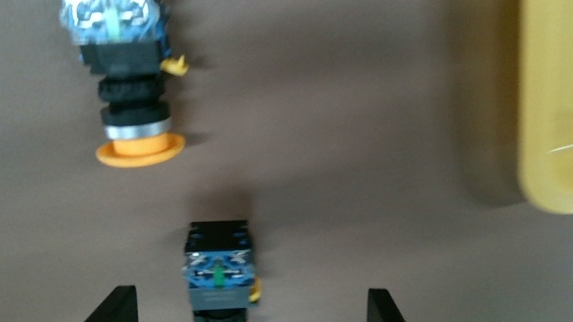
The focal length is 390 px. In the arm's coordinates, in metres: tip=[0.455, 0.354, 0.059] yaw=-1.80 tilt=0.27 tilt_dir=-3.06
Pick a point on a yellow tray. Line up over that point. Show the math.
Yellow tray: at (569, 151)
Going straight down, the gripper lands at: (254, 244)
Gap right in the picture ~ 0.178 m
Gap up in the picture ~ 0.036 m
Picture right, in the arm's axes = (cos(yaw), sin(yaw)) = (cos(-1.80), sin(-1.80)) = (-0.227, -0.974)
Picture up, in the arm's axes = (-sin(yaw), cos(yaw)) = (0.974, -0.227)
Move = gap right * picture right + gap up * picture up = 0.178 * (-0.227, -0.974) + 0.036 * (0.974, -0.227) = (-0.005, -0.182) m
New position = tip + move = (0.455, 0.354) + (-0.005, -0.182) = (0.450, 0.172) m
Distance to move = sqrt((-0.005)**2 + (-0.182)**2) = 0.182 m
Lined up already (within 0.02 m)? 0.182 >= 0.02, so no
